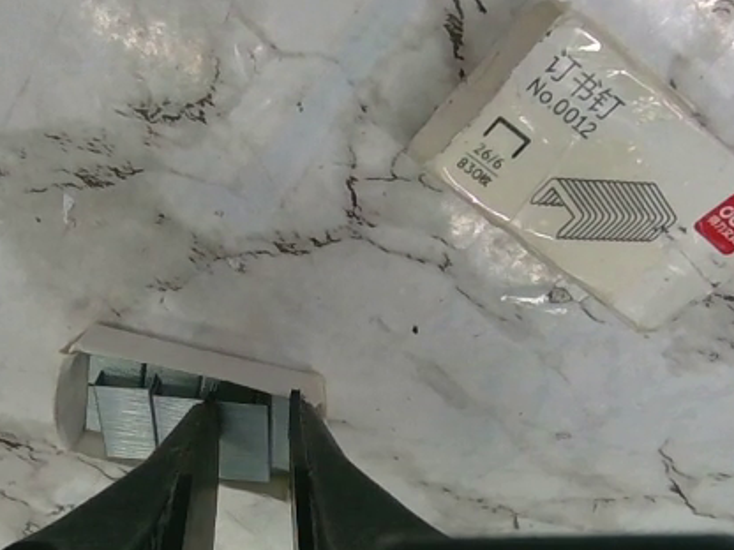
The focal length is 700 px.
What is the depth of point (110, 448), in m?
0.16
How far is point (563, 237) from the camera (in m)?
0.12
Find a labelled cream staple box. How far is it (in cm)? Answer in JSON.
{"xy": [614, 147], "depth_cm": 10.6}
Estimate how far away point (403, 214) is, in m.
0.13
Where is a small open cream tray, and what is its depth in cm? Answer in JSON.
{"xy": [198, 351], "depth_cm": 15.5}
